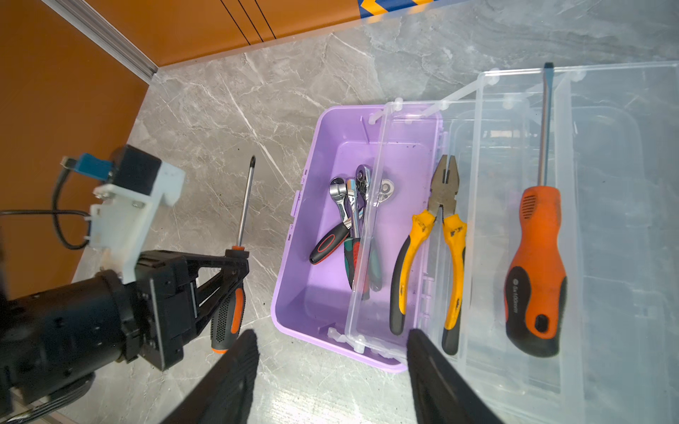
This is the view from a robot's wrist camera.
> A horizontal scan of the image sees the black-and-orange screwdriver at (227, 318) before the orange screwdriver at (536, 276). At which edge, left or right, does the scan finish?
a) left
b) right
b
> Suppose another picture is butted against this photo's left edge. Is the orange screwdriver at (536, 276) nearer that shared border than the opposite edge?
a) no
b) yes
a
